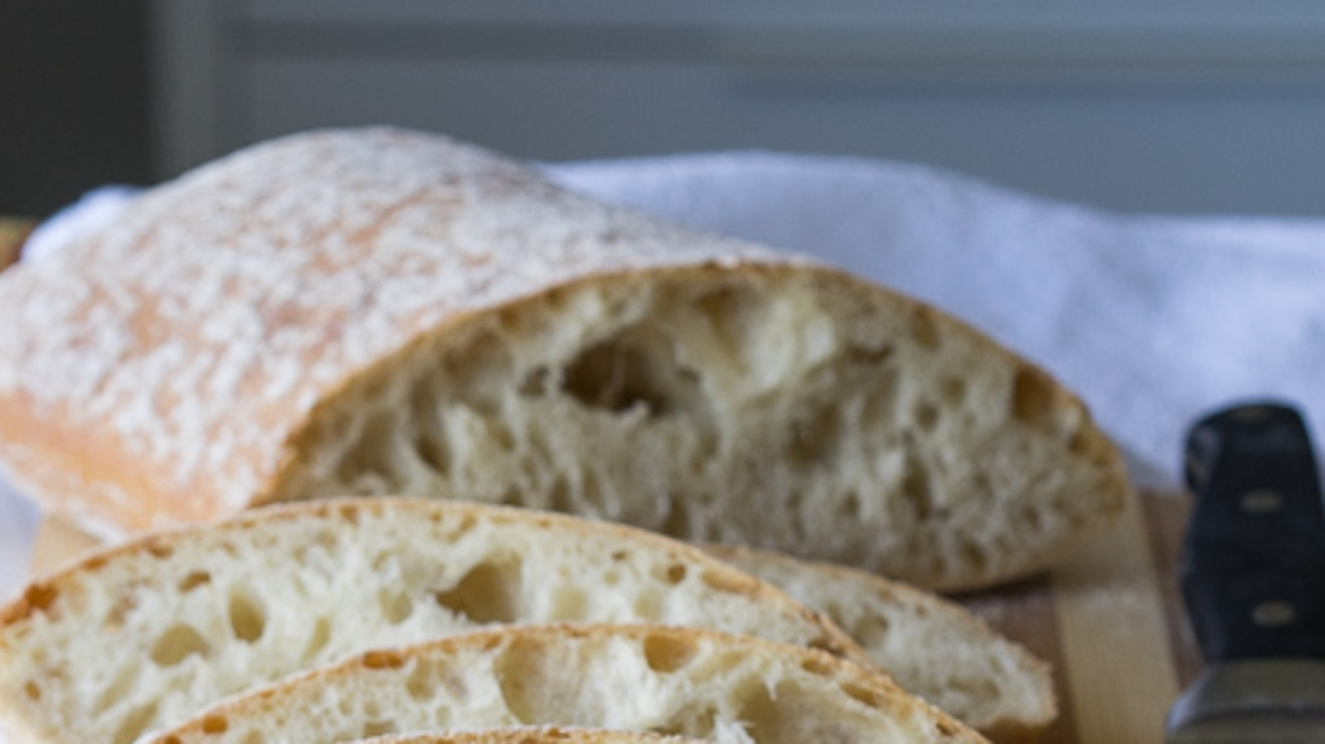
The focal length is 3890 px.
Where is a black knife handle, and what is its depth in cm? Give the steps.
Position in the image: (1257, 538)
Edge pixels: (1246, 406), (1268, 657)
Apparent span = sqrt((1268 - 1246)**2 + (657 - 406)**2) = 252 px
Real span ~ 5.6 cm
Depth = focal length * real span / apparent span = 3890 * 5.6 / 252 = 86.4 cm
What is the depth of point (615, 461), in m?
0.89
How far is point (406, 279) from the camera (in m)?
0.87
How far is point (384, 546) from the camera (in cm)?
80.9
